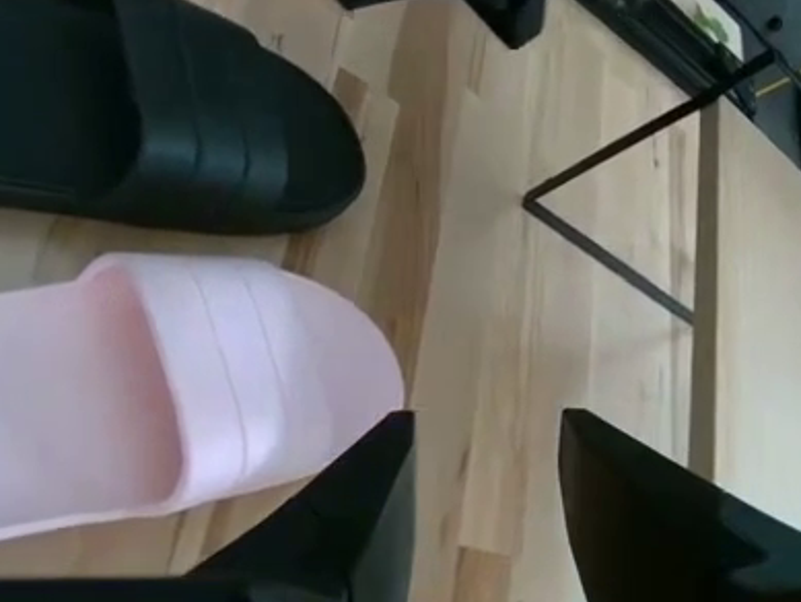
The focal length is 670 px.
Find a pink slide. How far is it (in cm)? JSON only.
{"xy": [134, 392], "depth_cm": 24.2}
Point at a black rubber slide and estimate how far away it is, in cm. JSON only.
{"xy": [93, 104], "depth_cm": 26.8}
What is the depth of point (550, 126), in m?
0.503
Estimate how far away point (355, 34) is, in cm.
41.0
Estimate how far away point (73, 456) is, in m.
0.230
